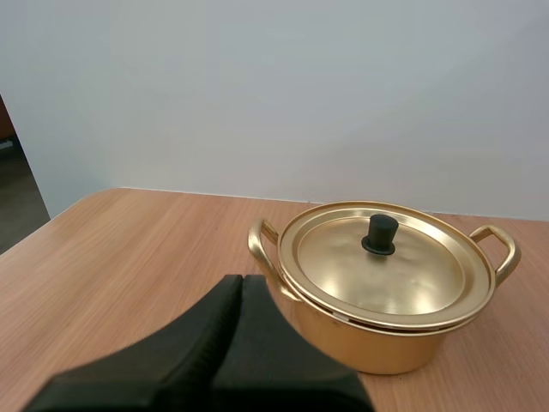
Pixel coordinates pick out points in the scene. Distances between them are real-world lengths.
From the spot at pixel (461, 246) to the spot at pixel (389, 179) it is 0.207 metres.
The distance from the camera to the spot at pixel (461, 246) comes out to 0.275 metres.
The distance from the spot at pixel (391, 186) to the spot at pixel (333, 244) is 0.237 metres.
